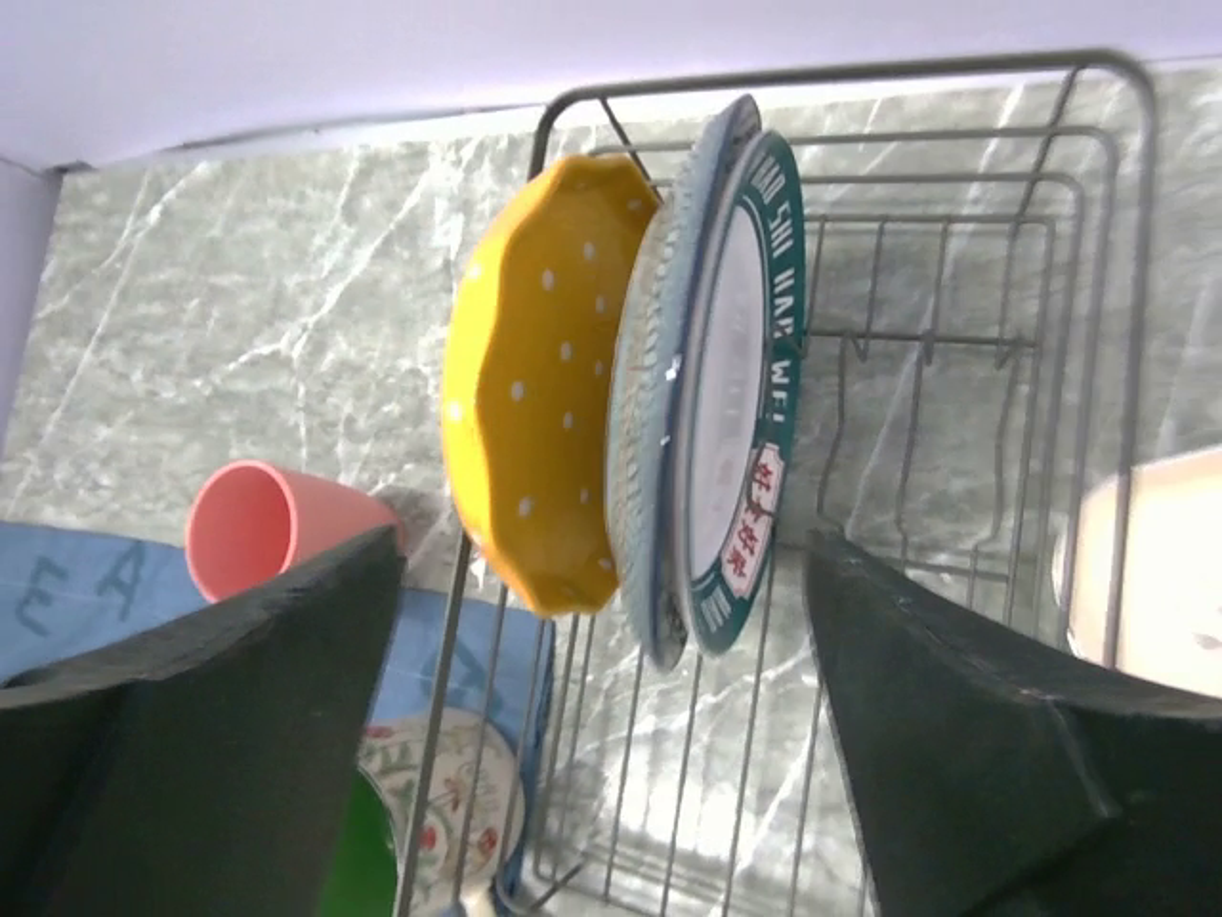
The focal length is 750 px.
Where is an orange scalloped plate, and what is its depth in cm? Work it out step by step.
Pixel: (541, 291)
Opposite edges: (518, 594), (562, 161)
Size in the image = √((562 − 518)² + (594 − 161)²) = 435 px
Real size ≈ 16.0 cm
Depth = focal length × real size / size in the image = 750 × 16.0 / 435 = 27.6 cm
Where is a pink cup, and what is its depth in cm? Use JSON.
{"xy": [260, 516], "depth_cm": 43.6}
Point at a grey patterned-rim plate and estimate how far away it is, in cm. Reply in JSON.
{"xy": [646, 373], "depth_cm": 20.7}
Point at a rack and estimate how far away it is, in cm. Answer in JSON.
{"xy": [978, 228], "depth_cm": 38.1}
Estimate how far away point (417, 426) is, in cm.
49.1
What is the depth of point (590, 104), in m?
0.478
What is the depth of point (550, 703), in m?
0.427
